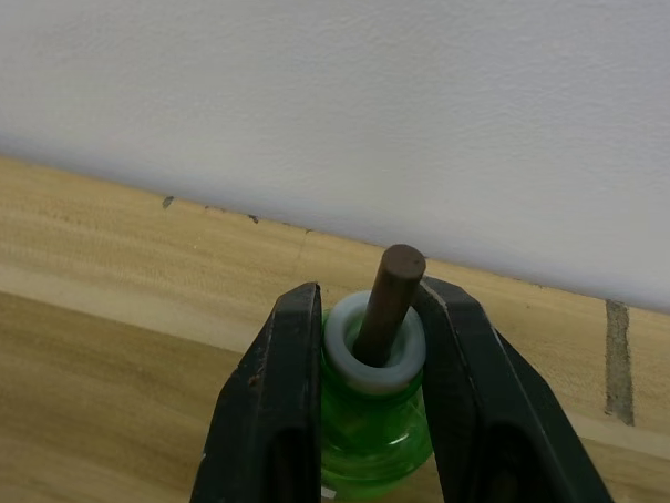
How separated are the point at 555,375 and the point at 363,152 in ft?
0.32

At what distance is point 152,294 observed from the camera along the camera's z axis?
0.479 ft

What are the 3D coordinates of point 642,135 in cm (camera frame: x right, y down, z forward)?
(8.9, -3.4, 12.5)

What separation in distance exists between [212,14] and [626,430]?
17.8cm

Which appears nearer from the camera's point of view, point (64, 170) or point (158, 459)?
point (158, 459)

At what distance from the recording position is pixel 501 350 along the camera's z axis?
0.226 ft

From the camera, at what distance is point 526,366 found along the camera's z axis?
0.222 ft

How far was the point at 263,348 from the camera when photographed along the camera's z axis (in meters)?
0.07

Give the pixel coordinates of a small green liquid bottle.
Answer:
(377, 420)

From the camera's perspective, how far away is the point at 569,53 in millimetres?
113

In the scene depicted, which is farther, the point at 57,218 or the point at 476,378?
the point at 57,218

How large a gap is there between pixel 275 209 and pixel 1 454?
4.52 inches

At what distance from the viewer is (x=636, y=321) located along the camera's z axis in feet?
0.53

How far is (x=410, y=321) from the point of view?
0.275ft

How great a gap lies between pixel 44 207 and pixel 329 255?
112 mm

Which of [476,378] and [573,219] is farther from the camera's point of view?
[573,219]

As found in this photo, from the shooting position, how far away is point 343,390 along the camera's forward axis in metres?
0.08

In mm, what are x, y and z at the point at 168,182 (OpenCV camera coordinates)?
(-70, -29, 180)
